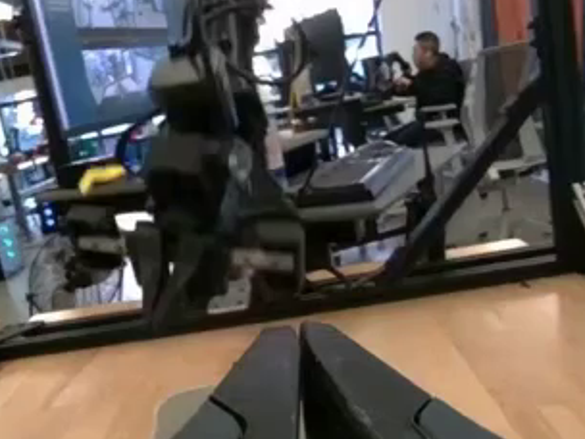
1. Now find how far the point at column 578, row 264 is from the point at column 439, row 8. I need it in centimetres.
437.4cm
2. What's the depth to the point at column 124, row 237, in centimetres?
44.7cm
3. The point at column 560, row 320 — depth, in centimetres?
63.2cm
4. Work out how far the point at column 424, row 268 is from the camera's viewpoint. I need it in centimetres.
79.6cm
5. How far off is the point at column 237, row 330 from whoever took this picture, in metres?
0.743m
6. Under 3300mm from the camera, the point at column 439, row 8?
No
